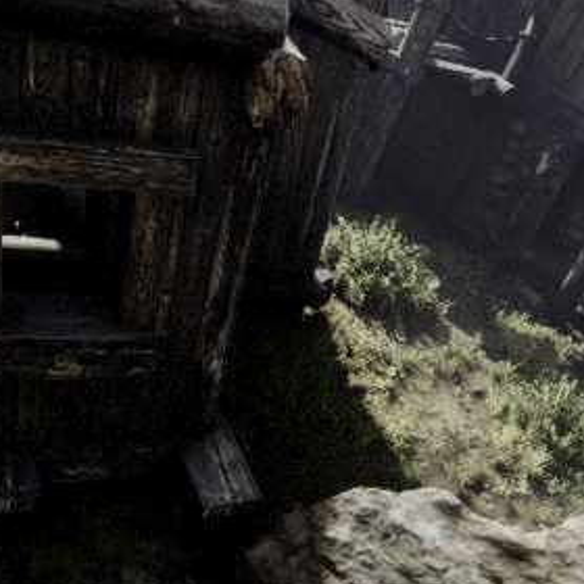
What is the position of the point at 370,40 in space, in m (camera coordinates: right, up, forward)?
(0.68, 2.20, 6.80)

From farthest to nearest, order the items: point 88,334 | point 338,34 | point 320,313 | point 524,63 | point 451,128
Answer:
1. point 451,128
2. point 524,63
3. point 320,313
4. point 338,34
5. point 88,334

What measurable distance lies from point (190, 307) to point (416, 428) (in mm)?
3504

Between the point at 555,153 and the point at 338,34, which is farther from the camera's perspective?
the point at 555,153

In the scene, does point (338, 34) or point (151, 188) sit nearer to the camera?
point (151, 188)

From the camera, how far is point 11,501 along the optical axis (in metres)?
3.92

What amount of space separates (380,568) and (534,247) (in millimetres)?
11048

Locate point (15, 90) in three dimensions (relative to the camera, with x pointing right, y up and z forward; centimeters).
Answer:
(-133, 92, 338)

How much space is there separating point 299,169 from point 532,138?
6074mm

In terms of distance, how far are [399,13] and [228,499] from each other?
12.8m

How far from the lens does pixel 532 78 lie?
11894 millimetres

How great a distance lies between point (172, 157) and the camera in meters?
3.81

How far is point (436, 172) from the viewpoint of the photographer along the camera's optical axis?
13.6 metres

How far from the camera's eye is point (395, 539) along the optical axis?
4.10 metres

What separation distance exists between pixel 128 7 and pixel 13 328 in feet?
5.94

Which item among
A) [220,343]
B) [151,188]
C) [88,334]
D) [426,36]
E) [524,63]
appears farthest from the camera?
[524,63]

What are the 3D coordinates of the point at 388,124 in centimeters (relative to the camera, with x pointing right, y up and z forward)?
(151, 255, 1169)

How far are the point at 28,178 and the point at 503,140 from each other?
1026 centimetres

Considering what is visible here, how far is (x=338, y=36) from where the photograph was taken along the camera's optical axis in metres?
6.64

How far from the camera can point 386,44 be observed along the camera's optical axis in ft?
22.7

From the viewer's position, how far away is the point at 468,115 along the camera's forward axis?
13132mm

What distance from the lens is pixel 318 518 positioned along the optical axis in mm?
4281

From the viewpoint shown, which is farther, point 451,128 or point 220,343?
point 451,128
